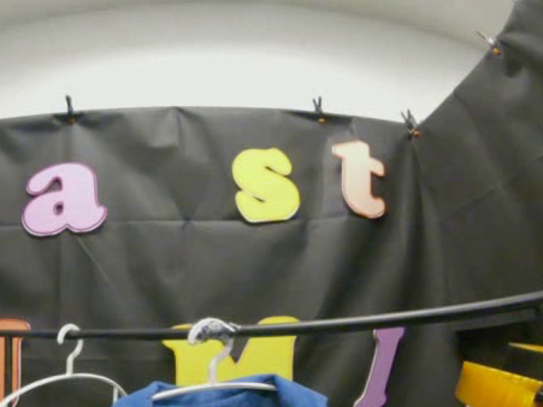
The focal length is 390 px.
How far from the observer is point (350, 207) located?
110.7 cm

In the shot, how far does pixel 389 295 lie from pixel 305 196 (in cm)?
37.7

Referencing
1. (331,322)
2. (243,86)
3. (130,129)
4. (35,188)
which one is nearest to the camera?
(331,322)

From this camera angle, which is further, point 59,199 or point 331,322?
point 59,199

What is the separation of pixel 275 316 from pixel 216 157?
50.5cm

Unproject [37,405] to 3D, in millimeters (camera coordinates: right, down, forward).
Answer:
(-486, 519, 630)

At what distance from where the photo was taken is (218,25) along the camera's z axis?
7.251 ft

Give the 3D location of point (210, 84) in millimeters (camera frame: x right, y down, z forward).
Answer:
(-256, -690, 1912)

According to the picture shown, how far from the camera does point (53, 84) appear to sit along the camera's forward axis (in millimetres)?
1745

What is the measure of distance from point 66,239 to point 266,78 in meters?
1.57

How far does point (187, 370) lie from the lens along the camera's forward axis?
30.87 inches

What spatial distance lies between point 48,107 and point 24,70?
109.1 centimetres

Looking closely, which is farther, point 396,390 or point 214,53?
point 214,53

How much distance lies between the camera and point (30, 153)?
0.92 meters

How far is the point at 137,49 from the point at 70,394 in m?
2.00

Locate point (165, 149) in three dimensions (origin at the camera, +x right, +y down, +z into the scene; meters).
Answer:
(-0.285, -0.172, 1.045)

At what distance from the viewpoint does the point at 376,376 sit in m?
0.92

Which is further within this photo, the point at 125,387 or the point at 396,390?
the point at 396,390

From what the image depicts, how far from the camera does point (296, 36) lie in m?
2.30

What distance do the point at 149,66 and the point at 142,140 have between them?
1.10 m

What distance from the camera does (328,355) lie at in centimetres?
91.8

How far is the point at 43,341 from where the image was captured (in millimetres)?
695

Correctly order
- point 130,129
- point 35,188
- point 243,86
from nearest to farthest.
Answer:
point 35,188 < point 130,129 < point 243,86
